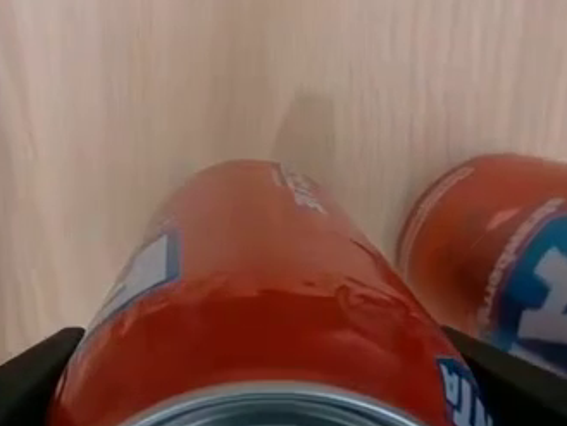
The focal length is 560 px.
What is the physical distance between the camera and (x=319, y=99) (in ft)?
0.579

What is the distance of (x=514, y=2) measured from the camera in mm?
181

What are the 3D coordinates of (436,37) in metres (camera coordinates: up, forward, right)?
(0.052, 0.179, 0.045)

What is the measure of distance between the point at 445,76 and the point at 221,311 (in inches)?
5.30

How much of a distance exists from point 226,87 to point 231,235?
85 millimetres

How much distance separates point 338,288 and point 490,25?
13.3cm

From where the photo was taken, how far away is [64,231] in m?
0.171

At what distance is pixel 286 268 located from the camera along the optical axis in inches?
3.24

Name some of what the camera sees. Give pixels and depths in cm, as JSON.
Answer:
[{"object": "orange can", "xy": [267, 388], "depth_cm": 6.4}]

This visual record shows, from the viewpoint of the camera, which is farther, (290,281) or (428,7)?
(428,7)

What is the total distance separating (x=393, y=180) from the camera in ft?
0.610

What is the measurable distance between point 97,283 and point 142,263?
0.091 m

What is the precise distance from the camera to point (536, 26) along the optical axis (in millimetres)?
184

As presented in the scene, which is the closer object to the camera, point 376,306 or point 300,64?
point 376,306

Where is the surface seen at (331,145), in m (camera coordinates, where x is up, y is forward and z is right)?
(0.021, 0.180, 0.014)

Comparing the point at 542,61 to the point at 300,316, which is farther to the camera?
the point at 542,61

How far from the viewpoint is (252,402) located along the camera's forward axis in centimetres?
6.5

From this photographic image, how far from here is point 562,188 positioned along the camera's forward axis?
140 mm
